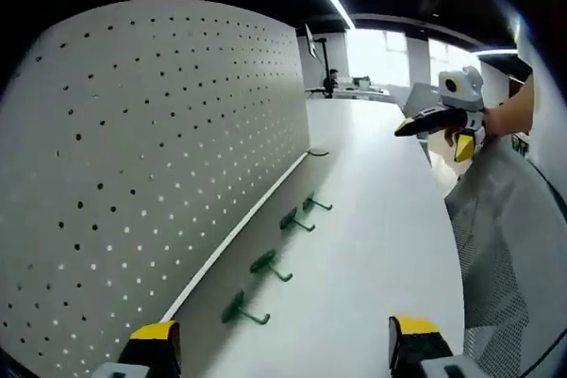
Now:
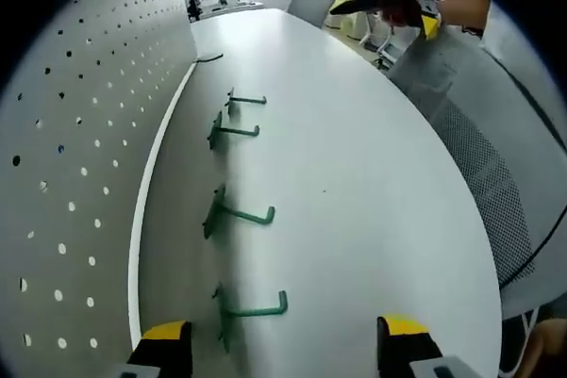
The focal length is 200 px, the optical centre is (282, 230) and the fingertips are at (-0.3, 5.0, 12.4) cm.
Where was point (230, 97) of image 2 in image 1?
[308, 198]
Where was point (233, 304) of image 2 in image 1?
[241, 306]
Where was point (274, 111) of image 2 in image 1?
[335, 216]
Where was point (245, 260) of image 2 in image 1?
[262, 291]
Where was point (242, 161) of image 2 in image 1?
[293, 244]
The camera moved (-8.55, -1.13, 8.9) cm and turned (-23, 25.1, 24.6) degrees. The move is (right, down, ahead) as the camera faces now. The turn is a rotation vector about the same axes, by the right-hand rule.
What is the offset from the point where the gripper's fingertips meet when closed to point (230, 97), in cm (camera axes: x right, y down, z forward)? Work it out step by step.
Match in image 1: (308, 198)
Lens distortion: too large to triangulate
Depth by eye ≈ 19.8 cm
Right of the camera ≈ -6.3 cm
Down from the camera ≈ -16.2 cm
From the fingertips = (right, down, depth) - fingertips = (-6.3, -16.2, 19.8) - (-0.3, 5.0, 12.4) = (-6.0, -21.2, 7.4) cm
Between the fingers? no
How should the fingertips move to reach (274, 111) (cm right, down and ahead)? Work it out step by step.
Match in image 1: (335, 216)
Lens distortion: significant, but it mostly cancels in the depth
Without the rotation = (335, 216) rotated by (23, -25.1, -24.6) degrees = (217, 126)
Disparity in x = 217 - 274 = -57 px
Pixels from centre = 217 - 282 = -65 px
Depth = (focal length × move right - pixels from centre × move ahead) / disparity = (200 × (-8.55) - (-65) × 8.9) / (-57) = (-1710 - (-578.5)) / (-57) = -1131.5 / (-57) = 19.9 cm
Right of the camera ≈ -1.0 cm
Down from the camera ≈ -13.6 cm
From the fingertips = (right, down, depth) - fingertips = (-1.0, -13.6, 19.9) - (-0.3, 5.0, 12.4) = (-0.7, -18.6, 7.5) cm
Between the fingers? no
